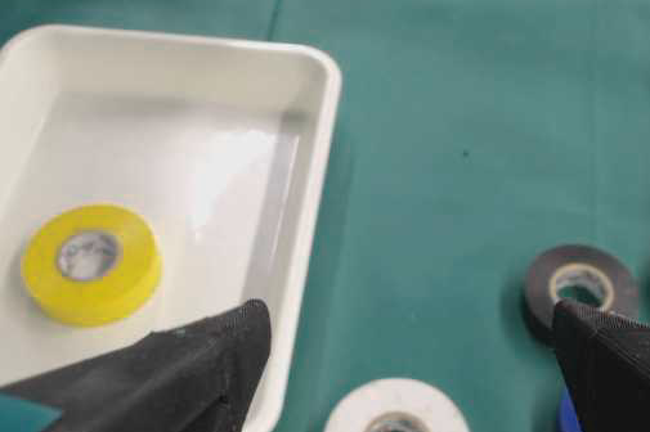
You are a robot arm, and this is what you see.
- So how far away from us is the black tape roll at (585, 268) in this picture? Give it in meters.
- Looks like 0.482 m.
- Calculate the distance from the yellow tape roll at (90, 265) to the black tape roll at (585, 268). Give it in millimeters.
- About 288 mm, straight-line.
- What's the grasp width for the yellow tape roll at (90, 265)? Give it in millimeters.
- About 74 mm, judging by the image.
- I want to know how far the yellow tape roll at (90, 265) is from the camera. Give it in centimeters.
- Maybe 47.3 cm.
